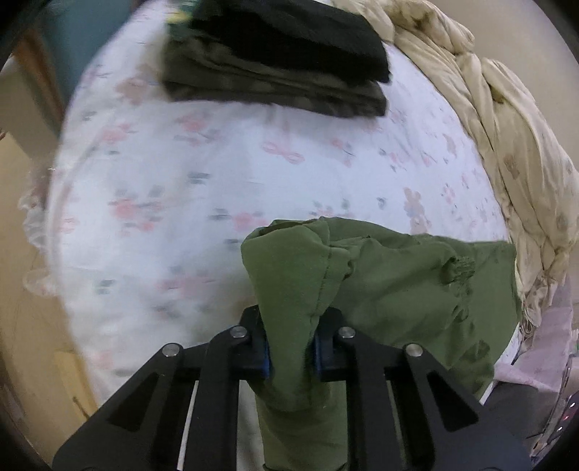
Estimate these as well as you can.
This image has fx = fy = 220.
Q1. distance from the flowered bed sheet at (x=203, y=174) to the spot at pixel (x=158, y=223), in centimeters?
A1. 6.3 centimeters

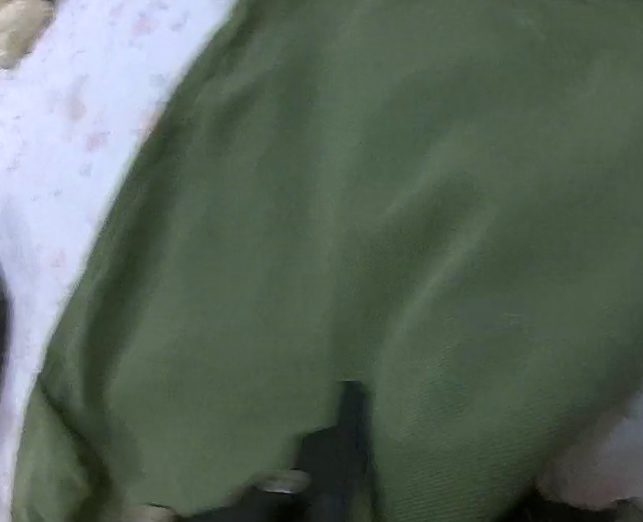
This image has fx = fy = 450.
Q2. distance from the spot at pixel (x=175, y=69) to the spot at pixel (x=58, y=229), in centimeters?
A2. 17.0 centimeters

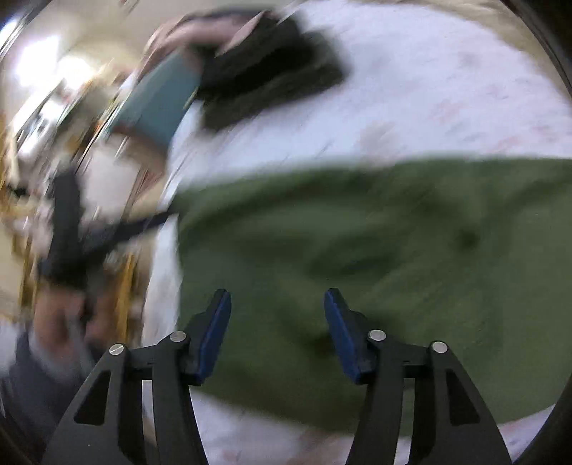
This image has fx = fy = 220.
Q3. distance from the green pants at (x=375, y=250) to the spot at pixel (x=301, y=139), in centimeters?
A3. 19.7 centimeters

